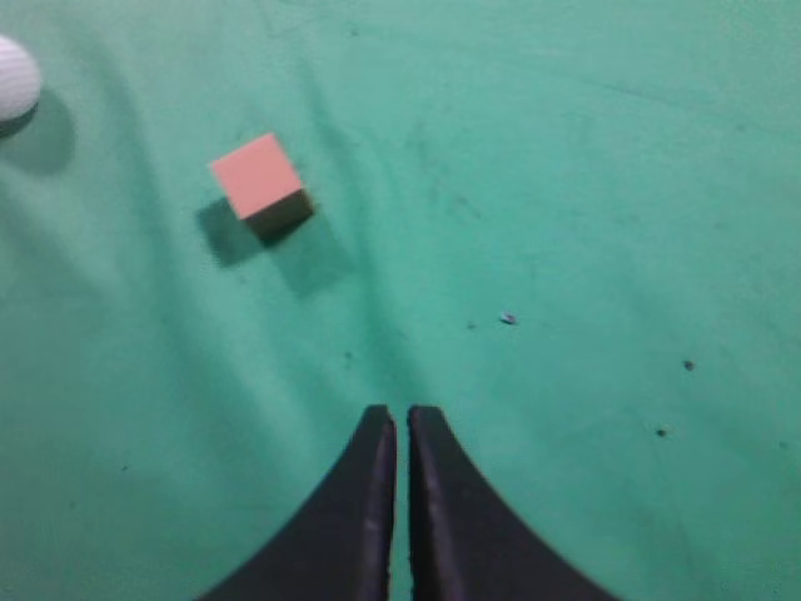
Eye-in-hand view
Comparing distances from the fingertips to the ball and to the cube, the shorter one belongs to the cube.
